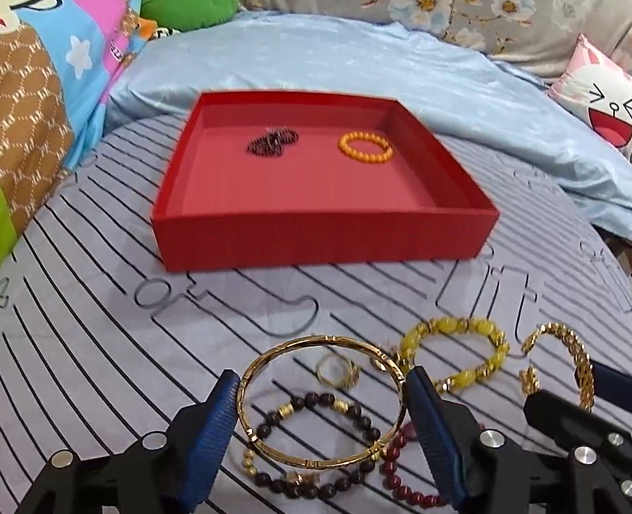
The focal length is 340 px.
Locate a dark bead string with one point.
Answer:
(272, 141)

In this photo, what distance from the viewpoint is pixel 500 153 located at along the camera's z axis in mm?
444

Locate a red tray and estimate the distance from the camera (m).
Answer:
(321, 241), 0.216 m

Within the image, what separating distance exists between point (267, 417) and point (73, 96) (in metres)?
0.416

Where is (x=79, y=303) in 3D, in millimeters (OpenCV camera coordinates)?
(-162, 28, 188)

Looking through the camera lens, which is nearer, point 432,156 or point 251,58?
point 432,156

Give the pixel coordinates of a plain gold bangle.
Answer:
(277,354)

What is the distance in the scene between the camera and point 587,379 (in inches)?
5.01

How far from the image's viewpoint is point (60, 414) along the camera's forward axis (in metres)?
0.136

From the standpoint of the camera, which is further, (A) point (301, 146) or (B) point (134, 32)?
(B) point (134, 32)

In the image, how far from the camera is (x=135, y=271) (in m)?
0.214

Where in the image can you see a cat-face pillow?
(613,103)

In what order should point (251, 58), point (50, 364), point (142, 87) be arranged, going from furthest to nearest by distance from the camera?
point (251, 58)
point (142, 87)
point (50, 364)

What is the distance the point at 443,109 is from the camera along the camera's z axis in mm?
443

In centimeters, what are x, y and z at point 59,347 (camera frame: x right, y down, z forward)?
(-16.3, 5.3, 16.3)

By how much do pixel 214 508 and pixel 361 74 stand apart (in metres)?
0.577

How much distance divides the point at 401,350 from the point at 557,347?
137 mm

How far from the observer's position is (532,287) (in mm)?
247

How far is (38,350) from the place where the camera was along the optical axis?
0.158 meters

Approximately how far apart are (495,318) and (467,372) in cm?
5.9

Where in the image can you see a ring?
(337, 373)

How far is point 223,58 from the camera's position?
49.3 cm

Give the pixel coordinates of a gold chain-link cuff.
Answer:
[579, 362]
